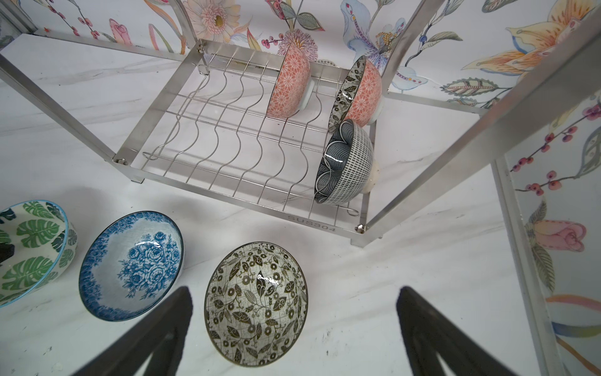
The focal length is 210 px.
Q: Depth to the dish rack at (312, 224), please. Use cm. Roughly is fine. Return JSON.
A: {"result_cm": 28}
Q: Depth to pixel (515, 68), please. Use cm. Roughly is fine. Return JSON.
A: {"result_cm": 40}
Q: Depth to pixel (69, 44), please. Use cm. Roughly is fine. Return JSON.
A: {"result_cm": 52}
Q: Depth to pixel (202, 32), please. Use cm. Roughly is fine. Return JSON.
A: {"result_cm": 48}
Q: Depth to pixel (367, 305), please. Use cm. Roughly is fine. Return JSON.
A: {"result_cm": 29}
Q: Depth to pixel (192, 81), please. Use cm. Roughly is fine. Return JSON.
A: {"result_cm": 47}
